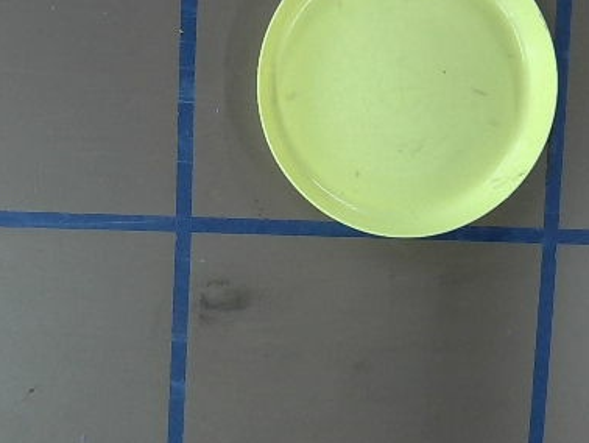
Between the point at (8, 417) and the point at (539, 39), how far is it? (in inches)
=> Best guess: 16.1 inches.
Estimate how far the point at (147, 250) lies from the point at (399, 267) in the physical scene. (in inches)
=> 6.4 inches
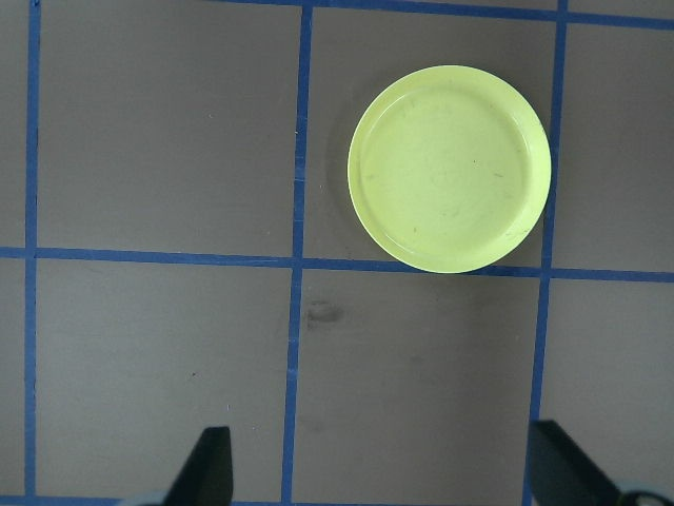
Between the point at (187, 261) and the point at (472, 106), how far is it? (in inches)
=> Best guess: 11.7 inches.
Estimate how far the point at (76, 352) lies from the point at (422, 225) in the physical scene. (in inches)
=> 13.5 inches
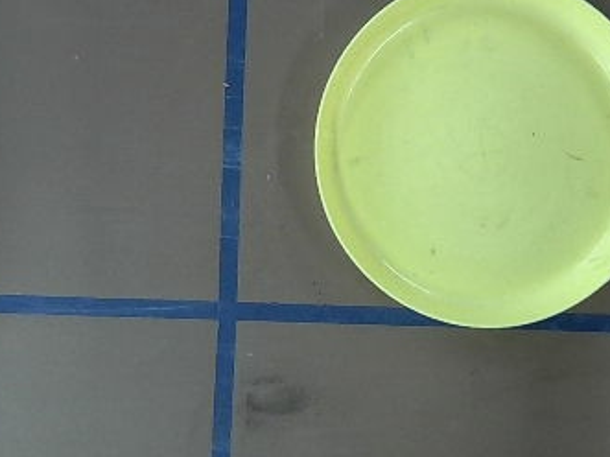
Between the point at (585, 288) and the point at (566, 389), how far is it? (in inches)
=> Best guess: 2.3 inches.
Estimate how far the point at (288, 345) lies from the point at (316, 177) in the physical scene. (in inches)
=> 3.6 inches
